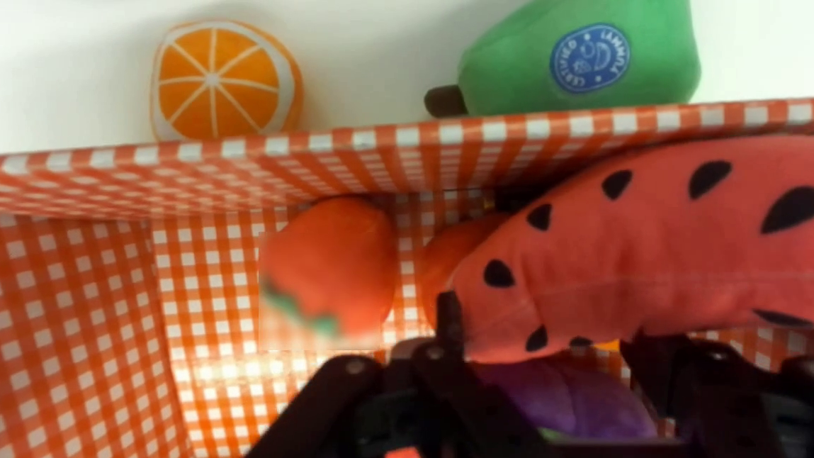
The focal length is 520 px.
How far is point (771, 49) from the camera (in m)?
0.217
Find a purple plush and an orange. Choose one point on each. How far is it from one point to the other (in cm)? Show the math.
Purple plush: at (572, 399), depth: about 19.2 cm
Orange: at (225, 73), depth: about 17.8 cm
Difference in the image plane: about 16.8 cm
Depth difference = 19.2 - 17.8 = 1.4 cm
Distance = sqrt(difference in the image plane^2 + depth difference^2) = sqrt(16.8^2 + 1.4^2) = 16.9 cm
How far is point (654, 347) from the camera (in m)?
0.137
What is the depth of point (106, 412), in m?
0.208
